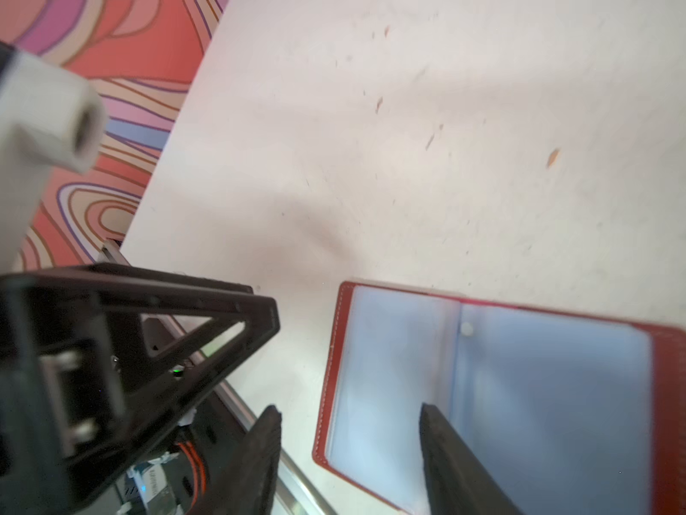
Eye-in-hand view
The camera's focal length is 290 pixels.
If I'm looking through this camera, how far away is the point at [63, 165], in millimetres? 120 mm.
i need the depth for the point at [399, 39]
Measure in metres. 0.226 m.
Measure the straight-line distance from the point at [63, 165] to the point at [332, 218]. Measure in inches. 5.7 in.
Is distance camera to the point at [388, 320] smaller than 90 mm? No.
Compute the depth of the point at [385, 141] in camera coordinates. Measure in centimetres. 21.0 cm.
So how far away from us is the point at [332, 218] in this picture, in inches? 8.6 in.
